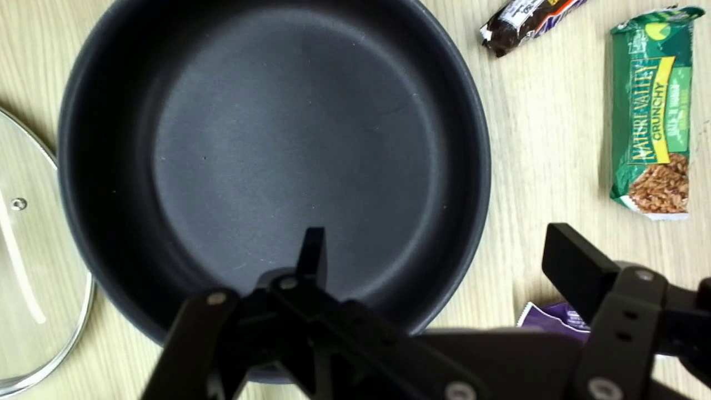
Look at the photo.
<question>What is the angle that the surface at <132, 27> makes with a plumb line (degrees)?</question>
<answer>4</answer>
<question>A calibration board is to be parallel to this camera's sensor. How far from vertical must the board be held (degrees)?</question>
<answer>78</answer>
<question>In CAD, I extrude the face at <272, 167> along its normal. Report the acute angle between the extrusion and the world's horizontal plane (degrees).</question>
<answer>89</answer>
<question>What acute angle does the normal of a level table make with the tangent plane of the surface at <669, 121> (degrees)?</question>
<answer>89</answer>
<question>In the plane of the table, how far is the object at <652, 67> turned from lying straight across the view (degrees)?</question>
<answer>87</answer>
